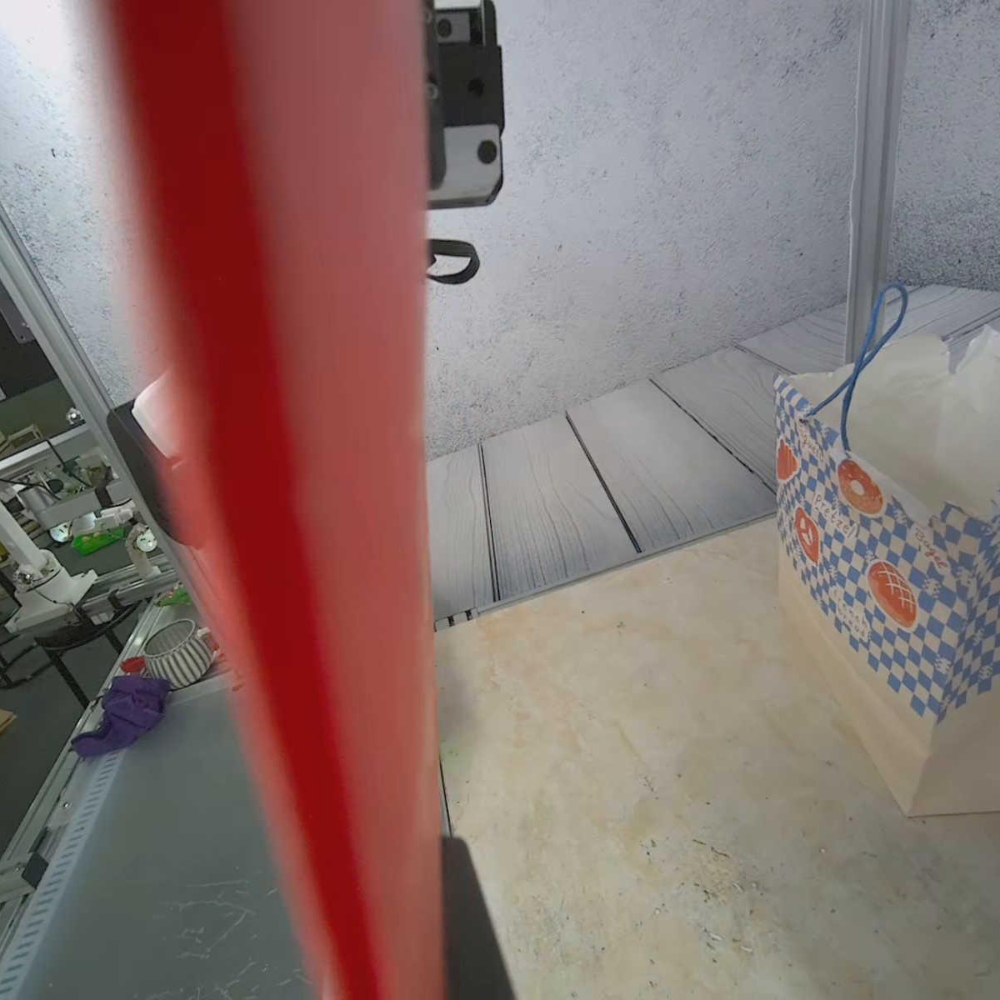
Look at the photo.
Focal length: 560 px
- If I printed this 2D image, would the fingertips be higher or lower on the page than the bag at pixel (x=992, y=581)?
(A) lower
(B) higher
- (A) lower
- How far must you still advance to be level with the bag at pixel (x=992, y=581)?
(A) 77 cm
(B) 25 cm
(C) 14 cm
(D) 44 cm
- (B) 25 cm
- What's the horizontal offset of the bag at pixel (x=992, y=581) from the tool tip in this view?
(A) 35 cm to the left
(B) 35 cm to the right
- (B) 35 cm to the right
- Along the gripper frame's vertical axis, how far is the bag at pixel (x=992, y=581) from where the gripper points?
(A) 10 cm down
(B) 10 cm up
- (A) 10 cm down
